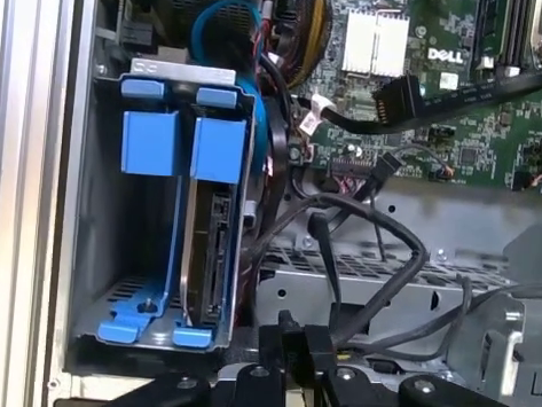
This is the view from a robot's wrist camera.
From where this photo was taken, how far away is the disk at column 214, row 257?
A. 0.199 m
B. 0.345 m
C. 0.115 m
A
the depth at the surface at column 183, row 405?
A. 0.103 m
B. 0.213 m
A
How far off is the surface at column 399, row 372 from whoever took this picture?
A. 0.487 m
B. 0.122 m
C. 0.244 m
C
